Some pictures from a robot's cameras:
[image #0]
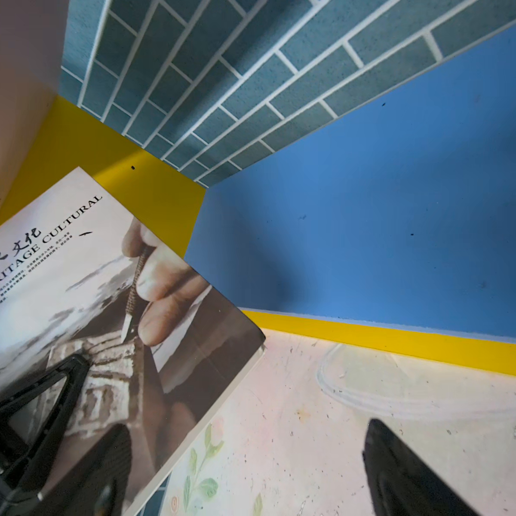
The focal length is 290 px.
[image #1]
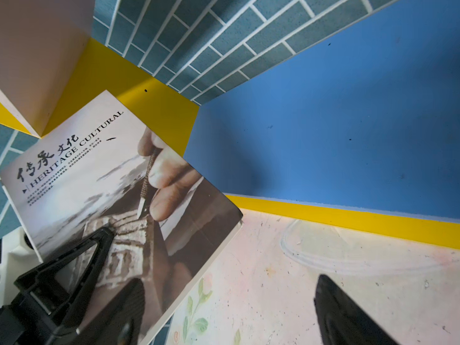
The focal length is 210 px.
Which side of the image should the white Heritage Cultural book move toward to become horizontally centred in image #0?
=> Right.
